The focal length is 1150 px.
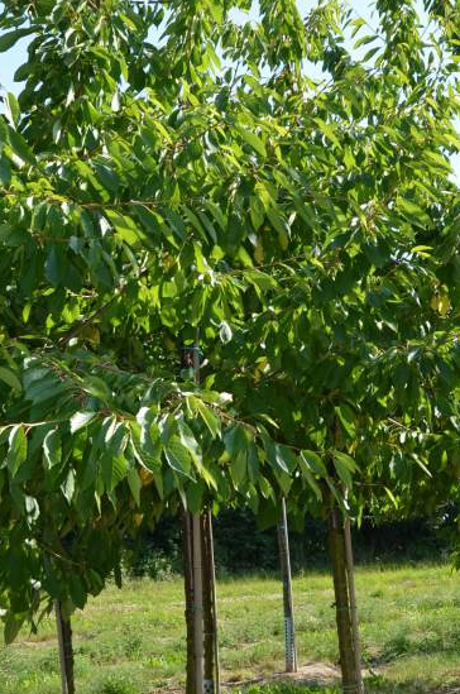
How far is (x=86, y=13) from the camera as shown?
5.17 meters

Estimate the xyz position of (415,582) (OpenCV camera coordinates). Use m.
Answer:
(4.01, 5.09, 24.74)

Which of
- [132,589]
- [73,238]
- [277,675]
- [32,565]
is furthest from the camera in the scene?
[132,589]

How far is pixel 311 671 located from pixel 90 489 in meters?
12.4

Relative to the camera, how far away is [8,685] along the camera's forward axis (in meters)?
14.7

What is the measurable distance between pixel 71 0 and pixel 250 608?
17.6m

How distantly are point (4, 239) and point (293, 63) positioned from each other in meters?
3.90

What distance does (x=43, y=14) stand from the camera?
204 inches

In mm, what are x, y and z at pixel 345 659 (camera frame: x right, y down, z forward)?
(702, 1895, 6931)

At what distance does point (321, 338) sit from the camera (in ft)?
17.4

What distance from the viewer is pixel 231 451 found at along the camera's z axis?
3.63 meters

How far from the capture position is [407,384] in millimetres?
5575

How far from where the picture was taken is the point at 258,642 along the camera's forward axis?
57.9 ft

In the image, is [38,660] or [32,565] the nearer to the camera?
[32,565]

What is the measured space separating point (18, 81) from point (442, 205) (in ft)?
8.76

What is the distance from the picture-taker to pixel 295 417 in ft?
18.3

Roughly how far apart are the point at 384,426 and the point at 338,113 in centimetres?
192

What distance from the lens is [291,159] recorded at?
5726 mm

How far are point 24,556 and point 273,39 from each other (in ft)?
12.7

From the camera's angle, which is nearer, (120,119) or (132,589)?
(120,119)

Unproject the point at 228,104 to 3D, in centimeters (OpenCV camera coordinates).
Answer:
(-1, -113, 538)

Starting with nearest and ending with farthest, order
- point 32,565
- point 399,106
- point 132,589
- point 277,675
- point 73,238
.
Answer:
point 73,238 → point 32,565 → point 399,106 → point 277,675 → point 132,589

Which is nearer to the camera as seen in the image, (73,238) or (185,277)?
(73,238)
